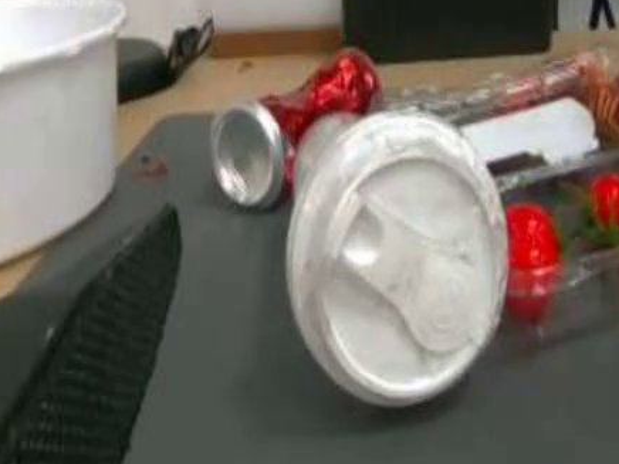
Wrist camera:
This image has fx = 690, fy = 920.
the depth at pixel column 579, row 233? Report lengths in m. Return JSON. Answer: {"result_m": 0.356}
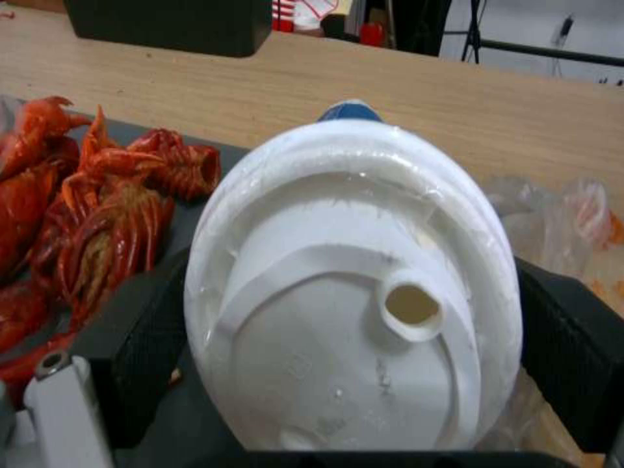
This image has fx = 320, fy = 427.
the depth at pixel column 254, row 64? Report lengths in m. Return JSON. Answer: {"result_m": 0.355}
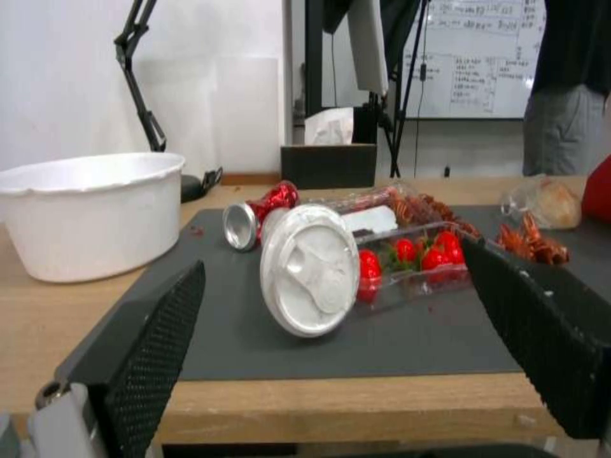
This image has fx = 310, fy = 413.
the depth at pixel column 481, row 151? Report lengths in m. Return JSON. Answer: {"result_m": 2.985}
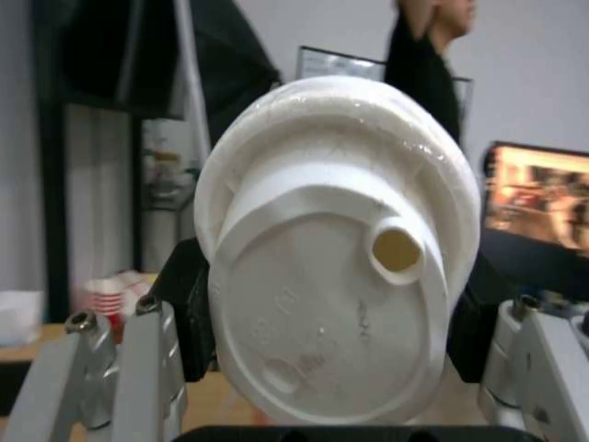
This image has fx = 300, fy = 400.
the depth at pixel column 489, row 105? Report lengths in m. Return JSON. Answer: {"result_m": 2.648}
